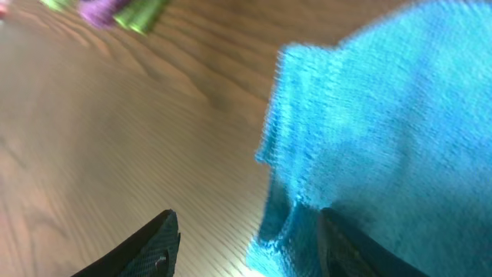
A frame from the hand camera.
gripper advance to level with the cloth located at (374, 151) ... 0.036m
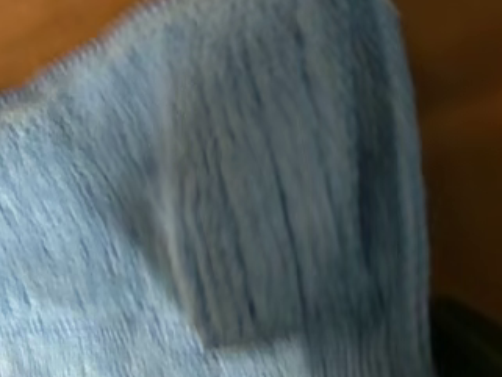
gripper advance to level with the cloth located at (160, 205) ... 0.032m
